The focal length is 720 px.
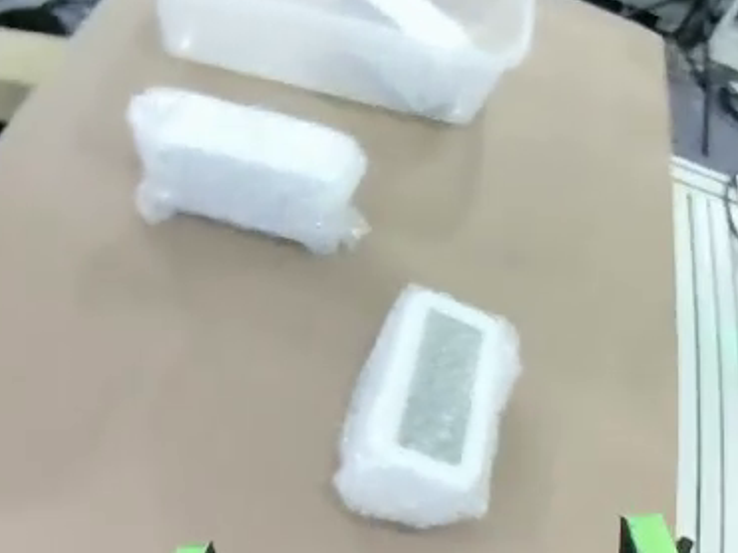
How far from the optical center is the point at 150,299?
500mm

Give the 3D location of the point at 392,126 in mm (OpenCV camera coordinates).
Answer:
(20, -134, 634)

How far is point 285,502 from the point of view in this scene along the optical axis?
17.41 inches

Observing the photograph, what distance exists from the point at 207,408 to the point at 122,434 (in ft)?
0.196

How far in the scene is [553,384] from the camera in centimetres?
52.5

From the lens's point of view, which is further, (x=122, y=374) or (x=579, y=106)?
(x=579, y=106)

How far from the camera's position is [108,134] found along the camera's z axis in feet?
1.877

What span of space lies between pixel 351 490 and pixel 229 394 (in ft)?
0.381

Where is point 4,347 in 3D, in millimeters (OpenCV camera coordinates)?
(-254, 44, 459)

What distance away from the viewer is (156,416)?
0.456 meters

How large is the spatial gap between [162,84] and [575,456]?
463mm

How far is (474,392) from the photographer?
0.438 m

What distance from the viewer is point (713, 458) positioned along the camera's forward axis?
670 millimetres

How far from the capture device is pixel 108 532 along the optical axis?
1.342ft

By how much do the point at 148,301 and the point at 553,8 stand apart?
57.7 centimetres

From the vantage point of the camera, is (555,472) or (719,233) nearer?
(555,472)

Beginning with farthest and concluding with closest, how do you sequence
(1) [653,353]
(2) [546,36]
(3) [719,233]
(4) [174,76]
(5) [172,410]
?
(3) [719,233] > (2) [546,36] > (4) [174,76] > (1) [653,353] > (5) [172,410]

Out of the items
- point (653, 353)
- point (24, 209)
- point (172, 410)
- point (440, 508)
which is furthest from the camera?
point (653, 353)

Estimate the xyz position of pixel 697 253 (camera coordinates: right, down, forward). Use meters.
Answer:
(0.397, -0.034, 0.817)

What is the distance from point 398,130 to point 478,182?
0.277 feet

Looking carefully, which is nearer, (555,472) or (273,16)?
(555,472)

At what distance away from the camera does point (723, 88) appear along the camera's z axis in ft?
7.654

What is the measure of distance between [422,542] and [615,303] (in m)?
0.264
